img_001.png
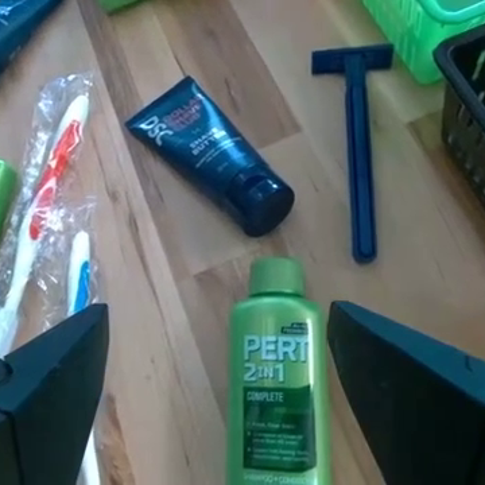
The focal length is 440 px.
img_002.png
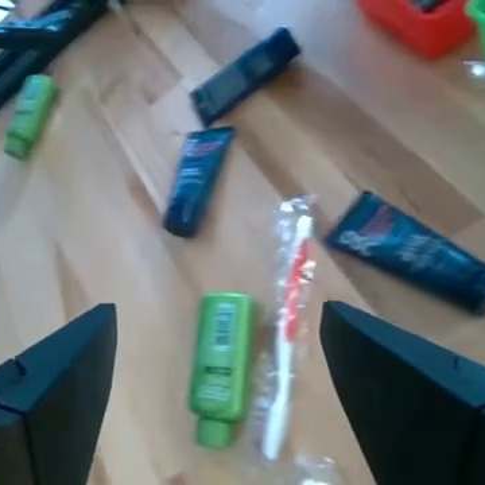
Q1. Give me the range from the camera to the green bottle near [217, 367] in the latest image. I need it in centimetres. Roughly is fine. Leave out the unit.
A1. 28

